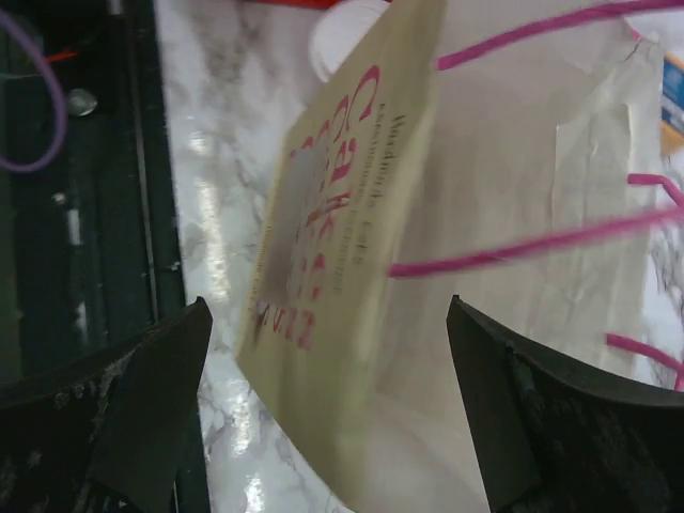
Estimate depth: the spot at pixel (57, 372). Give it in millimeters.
89 millimeters
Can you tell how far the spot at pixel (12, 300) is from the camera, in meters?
0.402 meters
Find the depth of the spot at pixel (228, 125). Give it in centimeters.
43.5 centimeters
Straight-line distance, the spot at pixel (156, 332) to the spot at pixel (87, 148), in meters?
0.399 meters
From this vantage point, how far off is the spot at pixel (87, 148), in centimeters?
42.5 centimeters
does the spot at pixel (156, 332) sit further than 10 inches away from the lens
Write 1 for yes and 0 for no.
0
